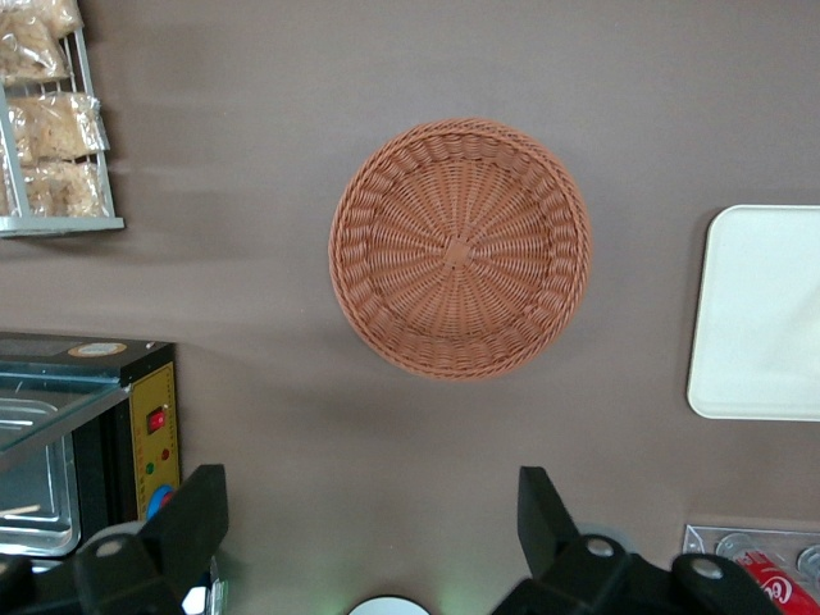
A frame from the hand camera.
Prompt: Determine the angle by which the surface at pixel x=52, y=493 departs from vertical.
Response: 83°.

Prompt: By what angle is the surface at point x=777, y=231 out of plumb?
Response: 90°.

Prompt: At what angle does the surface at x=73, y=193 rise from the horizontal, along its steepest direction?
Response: 7°.

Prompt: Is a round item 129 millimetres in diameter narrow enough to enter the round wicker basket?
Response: Yes.

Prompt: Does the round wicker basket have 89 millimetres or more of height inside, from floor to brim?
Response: No.

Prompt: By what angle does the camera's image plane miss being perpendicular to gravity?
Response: 11°.

